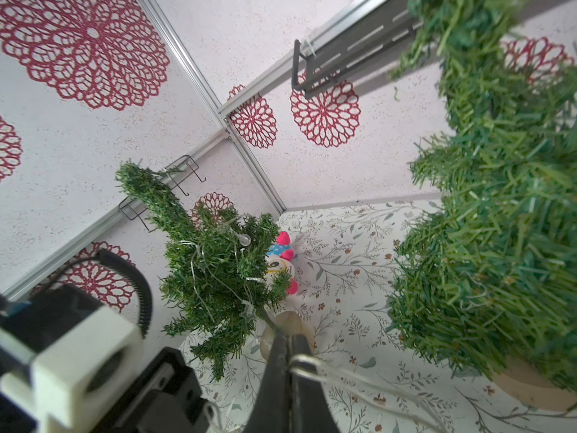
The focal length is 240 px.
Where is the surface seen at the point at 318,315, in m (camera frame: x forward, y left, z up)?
(0.511, -0.064, -0.194)

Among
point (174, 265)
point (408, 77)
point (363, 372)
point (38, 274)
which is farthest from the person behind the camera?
point (38, 274)

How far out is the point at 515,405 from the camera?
0.272m

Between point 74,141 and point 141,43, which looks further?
point 141,43

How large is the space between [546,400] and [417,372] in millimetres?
129

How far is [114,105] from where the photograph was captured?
672mm

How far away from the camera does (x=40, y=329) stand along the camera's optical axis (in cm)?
10.3

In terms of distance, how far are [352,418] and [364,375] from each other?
5.7 centimetres

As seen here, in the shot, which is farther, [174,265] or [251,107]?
[251,107]

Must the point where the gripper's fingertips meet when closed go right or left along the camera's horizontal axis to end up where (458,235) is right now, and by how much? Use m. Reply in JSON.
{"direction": "right", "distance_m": 0.114}

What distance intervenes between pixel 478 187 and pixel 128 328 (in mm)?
220

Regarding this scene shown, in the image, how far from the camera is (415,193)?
25.71 inches

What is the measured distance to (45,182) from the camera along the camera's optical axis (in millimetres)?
577

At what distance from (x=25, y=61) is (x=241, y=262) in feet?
2.325

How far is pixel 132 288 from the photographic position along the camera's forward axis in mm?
693

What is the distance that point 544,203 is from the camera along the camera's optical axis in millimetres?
132

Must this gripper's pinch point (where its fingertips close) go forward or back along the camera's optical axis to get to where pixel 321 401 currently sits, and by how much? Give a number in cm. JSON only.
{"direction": "back", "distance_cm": 3.2}

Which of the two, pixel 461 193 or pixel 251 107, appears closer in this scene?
pixel 461 193

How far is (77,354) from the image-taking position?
3.88 inches

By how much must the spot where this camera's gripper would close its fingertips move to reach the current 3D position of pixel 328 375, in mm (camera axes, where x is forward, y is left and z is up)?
(314, -67, -199)

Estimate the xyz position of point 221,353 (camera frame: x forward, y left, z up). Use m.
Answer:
(0.319, 0.086, -0.165)

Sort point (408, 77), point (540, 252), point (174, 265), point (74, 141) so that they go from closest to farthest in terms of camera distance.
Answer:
point (540, 252), point (174, 265), point (408, 77), point (74, 141)

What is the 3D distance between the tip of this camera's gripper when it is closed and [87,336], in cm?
8.7

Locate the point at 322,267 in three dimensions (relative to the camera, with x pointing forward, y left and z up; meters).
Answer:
(0.616, -0.087, -0.120)

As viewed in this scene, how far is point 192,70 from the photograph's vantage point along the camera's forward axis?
31.25 inches

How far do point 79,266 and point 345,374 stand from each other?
670 mm

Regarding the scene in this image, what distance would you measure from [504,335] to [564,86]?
16.2cm
